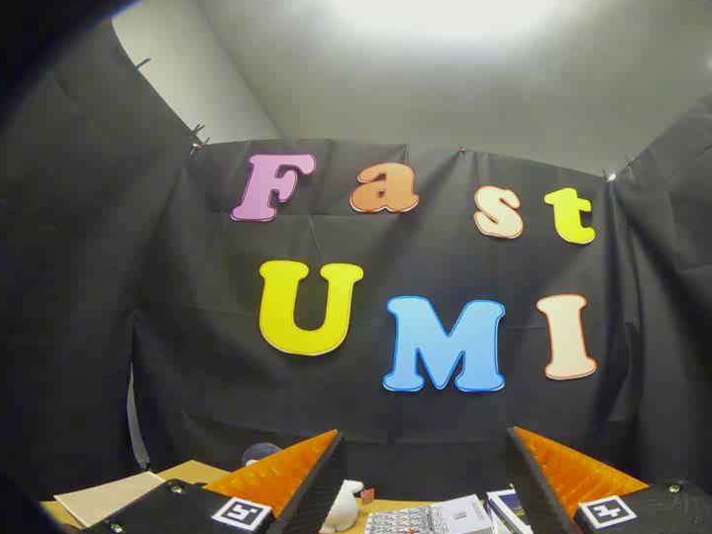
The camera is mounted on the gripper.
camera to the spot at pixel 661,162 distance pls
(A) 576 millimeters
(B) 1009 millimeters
A
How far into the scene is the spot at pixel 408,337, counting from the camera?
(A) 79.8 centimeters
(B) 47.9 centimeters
A
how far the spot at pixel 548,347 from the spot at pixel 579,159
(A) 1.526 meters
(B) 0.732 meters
A
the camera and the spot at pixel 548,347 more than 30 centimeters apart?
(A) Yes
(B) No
A
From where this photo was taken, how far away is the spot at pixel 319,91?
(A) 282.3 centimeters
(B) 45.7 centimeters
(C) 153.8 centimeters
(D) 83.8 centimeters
C
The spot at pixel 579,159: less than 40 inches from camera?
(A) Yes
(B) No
B
